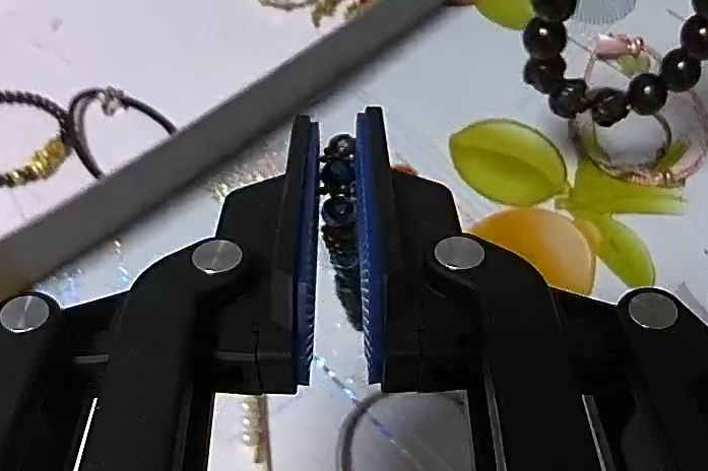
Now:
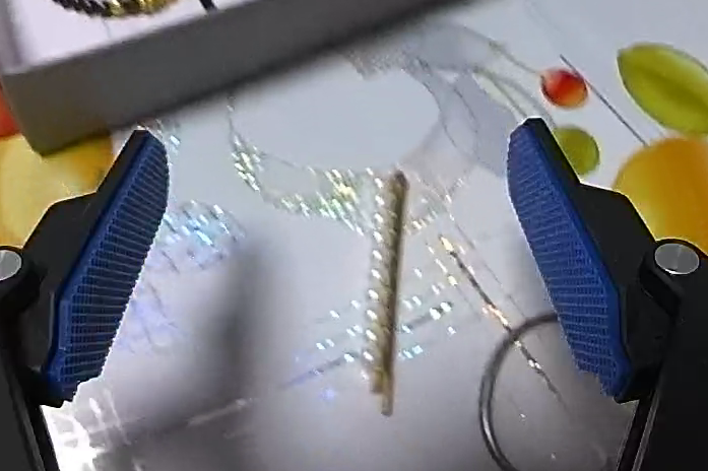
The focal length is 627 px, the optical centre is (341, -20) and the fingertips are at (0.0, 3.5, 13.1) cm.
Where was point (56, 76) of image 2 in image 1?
out of view
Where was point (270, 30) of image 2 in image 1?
[145, 181]
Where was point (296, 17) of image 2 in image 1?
[165, 165]
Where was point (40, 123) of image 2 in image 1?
out of view
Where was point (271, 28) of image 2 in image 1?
[145, 179]
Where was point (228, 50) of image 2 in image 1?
[113, 205]
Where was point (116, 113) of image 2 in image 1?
[34, 272]
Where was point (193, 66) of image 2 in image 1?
[88, 223]
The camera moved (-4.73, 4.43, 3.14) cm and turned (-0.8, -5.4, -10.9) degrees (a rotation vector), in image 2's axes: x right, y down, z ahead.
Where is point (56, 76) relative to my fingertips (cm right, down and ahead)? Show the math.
In image 1: out of view, so can't triangulate
Depth by eye: about 15.2 cm
Right of the camera: about -7.5 cm
Down from the camera: about 2.5 cm
From the fingertips = (right, down, depth) - fingertips = (-7.5, 2.5, 15.2) - (0.0, 3.5, 13.1) = (-7.5, -1.0, 2.1) cm
Between the fingers? no
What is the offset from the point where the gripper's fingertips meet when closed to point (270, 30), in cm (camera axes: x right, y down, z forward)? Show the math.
In image 1: (145, 181)
Lens distortion: too large to triangulate
Depth by eye: about 18.6 cm
Right of the camera = (x - centre x) * depth / focal length = (270 - 341) * 18.6 / 627 = -2.1 cm
Down from the camera = (y - centre y) * depth / focal length = (30 - (-20)) * 18.6 / 627 = 1.5 cm
From the fingertips = (right, down, depth) - fingertips = (-2.1, 1.5, 18.6) - (0.0, 3.5, 13.1) = (-2.1, -2.0, 5.5) cm
Between the fingers? no
